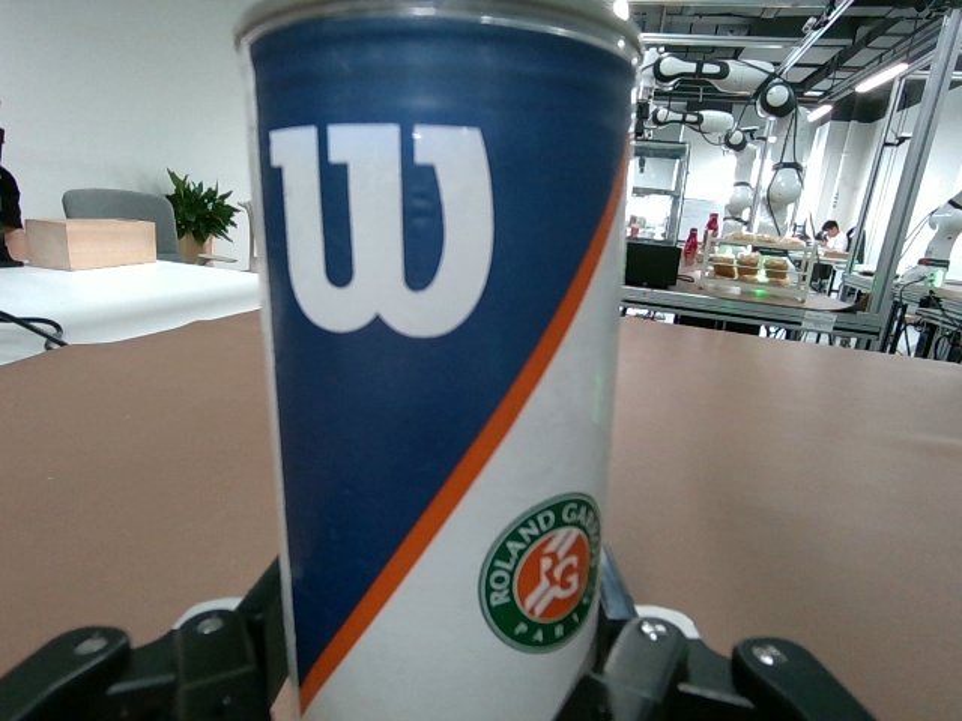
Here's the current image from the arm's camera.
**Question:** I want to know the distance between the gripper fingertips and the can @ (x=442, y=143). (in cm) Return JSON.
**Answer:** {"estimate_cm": 12.8}

